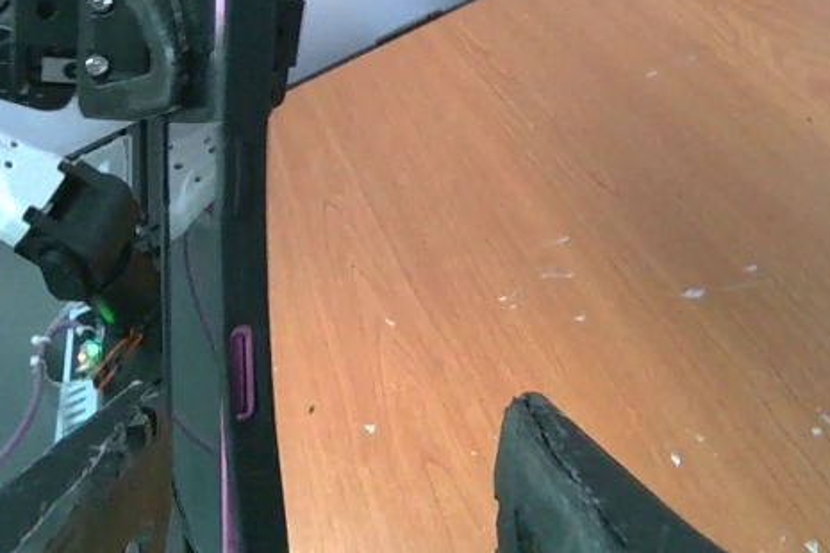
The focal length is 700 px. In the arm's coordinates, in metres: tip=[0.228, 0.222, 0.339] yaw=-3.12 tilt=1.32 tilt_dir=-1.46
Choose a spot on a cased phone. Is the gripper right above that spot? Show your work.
Cased phone: at (236, 291)
Going straight down, the gripper lands: below the image
Gap right in the image ≈ -0.028 m
Gap up in the image ≈ 0.042 m
Image right, in the arm's axes = (cos(yaw), sin(yaw)) = (cos(-3.12), sin(-3.12)) = (-1.000, -0.022)
Image up, in the arm's axes = (-sin(yaw), cos(yaw)) = (0.022, -1.000)
Move = gap right × image right + gap up × image up = -0.028 × (-1.000, -0.022) + 0.042 × (0.022, -1.000) = (0.029, -0.041) m
New position = tip + move = (0.228, 0.222) + (0.029, -0.041) = (0.257, 0.181) m
Length of the move = √(0.029² + (-0.041)²) = 0.050 m
Lined up (within 0.02 m)? 0.050 ≥ 0.02, so no
